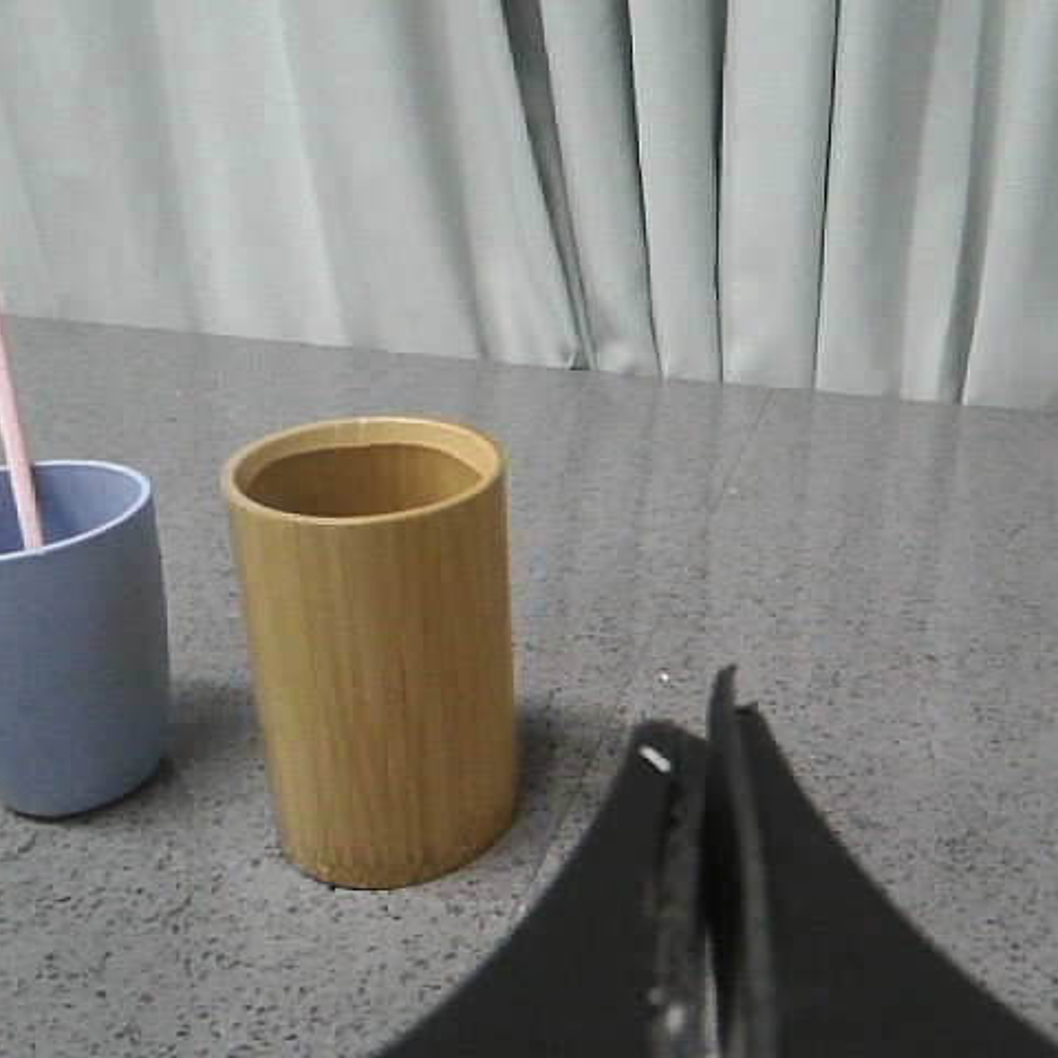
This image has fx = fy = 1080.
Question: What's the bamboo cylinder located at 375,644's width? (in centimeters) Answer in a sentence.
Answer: The bamboo cylinder located at 375,644 is approximately 7.8 cm in width.

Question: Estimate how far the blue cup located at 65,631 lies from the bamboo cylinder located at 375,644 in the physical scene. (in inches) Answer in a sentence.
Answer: Going straight from the bamboo cylinder located at 375,644 to the blue cup located at 65,631 covers 4.3 in.

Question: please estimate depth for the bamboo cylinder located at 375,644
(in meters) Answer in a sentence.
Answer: From where the picture was taken, the bamboo cylinder located at 375,644 is about 0.309 m away.

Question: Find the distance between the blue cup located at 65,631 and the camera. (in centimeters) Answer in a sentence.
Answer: From the lens, the blue cup located at 65,631 is about 34.1 cm away.

